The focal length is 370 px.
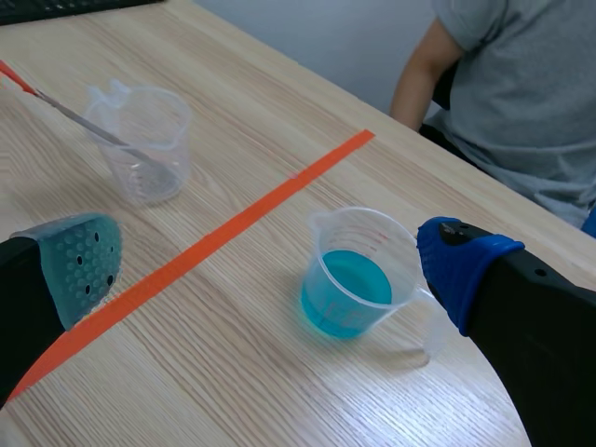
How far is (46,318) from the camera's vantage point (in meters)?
0.083

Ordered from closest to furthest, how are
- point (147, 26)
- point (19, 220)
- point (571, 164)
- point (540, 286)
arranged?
point (540, 286) < point (19, 220) < point (147, 26) < point (571, 164)

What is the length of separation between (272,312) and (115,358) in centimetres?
13.0

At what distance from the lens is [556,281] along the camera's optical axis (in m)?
0.070

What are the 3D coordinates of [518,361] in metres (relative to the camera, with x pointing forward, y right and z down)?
(0.076, 0.045, 0.030)

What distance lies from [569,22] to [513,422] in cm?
65.4

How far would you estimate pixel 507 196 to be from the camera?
1.663 ft

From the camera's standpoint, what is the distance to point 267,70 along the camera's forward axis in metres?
0.605

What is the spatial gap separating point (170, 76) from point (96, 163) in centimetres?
20.5

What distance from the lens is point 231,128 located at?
48.9 cm

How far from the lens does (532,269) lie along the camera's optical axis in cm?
7.5

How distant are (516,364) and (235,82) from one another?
1.856ft

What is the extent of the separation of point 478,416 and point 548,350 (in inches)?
11.49

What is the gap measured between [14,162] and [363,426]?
43.1cm

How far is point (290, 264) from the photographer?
1.199 ft

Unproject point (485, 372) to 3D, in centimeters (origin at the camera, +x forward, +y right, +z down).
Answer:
(33.0, 16.7, 13.8)

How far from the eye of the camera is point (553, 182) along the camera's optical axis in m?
0.713

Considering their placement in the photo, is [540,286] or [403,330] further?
[403,330]

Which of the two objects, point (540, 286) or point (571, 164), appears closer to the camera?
point (540, 286)

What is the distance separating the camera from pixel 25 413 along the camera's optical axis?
9.73 inches

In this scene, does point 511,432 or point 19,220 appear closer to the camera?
point 511,432

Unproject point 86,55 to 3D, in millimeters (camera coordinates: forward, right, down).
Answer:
(534, -322, -247)

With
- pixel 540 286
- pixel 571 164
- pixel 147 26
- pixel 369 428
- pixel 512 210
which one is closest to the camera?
pixel 540 286
